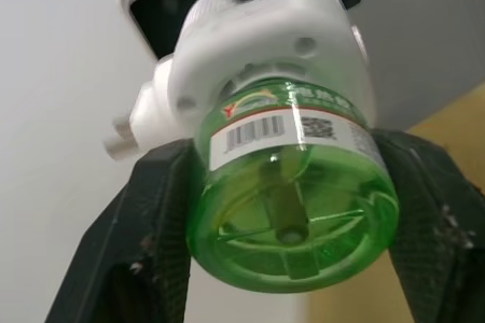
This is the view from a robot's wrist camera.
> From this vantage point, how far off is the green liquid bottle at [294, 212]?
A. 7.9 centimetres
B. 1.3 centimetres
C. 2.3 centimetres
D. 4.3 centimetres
A
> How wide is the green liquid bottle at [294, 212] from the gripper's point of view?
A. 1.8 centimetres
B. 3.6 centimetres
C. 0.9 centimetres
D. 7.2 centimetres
B
